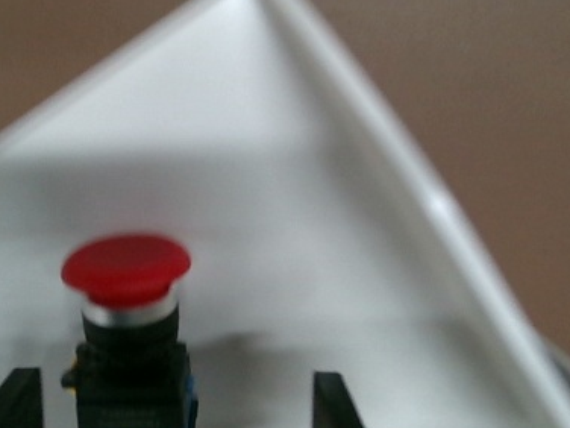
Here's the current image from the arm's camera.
Q: Give me the depth of the point at (408, 280). (in centimeters) Answer in JSON.
A: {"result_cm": 21.3}
Q: Straight-line distance, the point at (108, 299) to the point at (261, 178) in centimeters? Answer in JSON.
A: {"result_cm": 6.2}
Q: Seen from the camera, which is farther off, the point at (261, 178) or the point at (476, 53)? Answer in JSON.
A: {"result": "point at (476, 53)"}
Q: Give the depth of the point at (108, 299) relative to the camera. (in centimeters) Answer in JSON.
A: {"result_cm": 16.8}
Q: The point at (449, 193) and the point at (399, 94): distance in centimeters? Answer in JSON.
A: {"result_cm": 6.6}
Q: In terms of distance to the camera, which is greater: the point at (343, 301) or the point at (449, 193)? Answer in JSON.
A: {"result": "point at (449, 193)"}
Q: Is the separation between the point at (399, 94) and the camera under 10 cm? Answer in JSON.
A: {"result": false}
